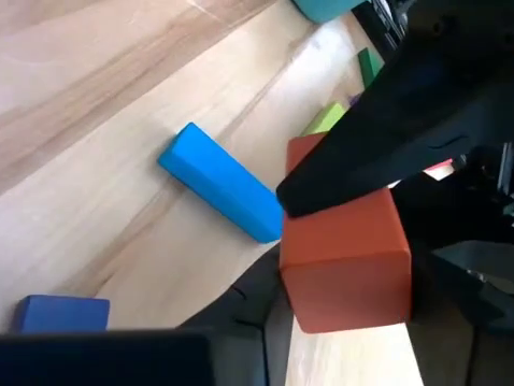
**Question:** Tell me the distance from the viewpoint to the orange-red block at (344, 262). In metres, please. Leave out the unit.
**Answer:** 0.078

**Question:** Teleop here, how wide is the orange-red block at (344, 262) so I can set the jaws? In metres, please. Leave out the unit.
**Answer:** 0.029

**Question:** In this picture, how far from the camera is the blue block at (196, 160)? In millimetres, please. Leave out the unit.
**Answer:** 172

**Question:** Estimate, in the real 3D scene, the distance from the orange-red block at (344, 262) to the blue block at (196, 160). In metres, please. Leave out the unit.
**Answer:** 0.118

